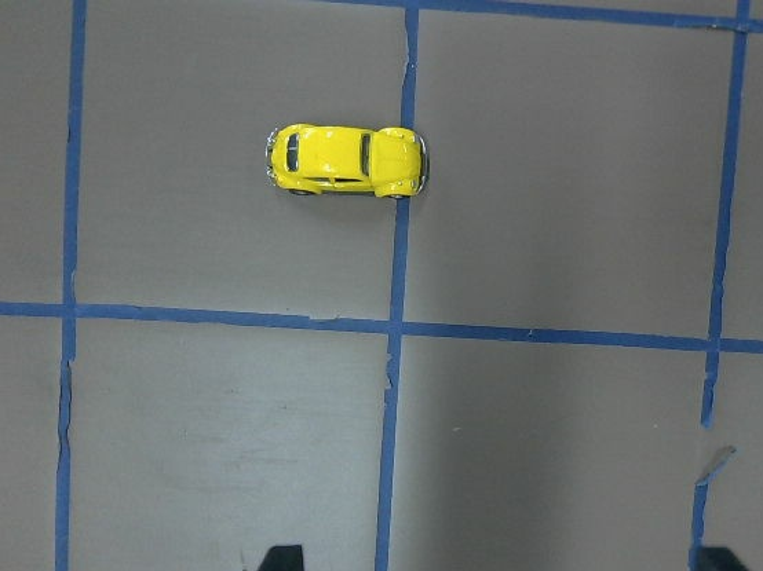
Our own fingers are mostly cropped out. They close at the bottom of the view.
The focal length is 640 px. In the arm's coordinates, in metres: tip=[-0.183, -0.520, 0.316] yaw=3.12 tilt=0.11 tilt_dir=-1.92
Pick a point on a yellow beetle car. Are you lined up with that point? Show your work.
Yellow beetle car: pixel (310, 158)
Spot straight below the gripper: (449, 405)
Offset right in the image ≈ -0.093 m
Offset up in the image ≈ 0.177 m
Image right, in the arm's axes = (cos(yaw), sin(yaw)) = (cos(3.12), sin(3.12)) = (-1.000, 0.022)
Image up, in the arm's axes = (-sin(yaw), cos(yaw)) = (-0.022, -1.000)
Move = offset right × image right + offset up × image up = -0.093 × (-1.000, 0.022) + 0.177 × (-0.022, -1.000) = (0.089, -0.179) m
Goal = tip + move = (-0.183, -0.520) + (0.089, -0.179) = (-0.094, -0.699) m
Length of the move = √(0.089² + (-0.179)²) = 0.200 m
Lined up (within 0.02 m)? 0.200 ≥ 0.02, so no
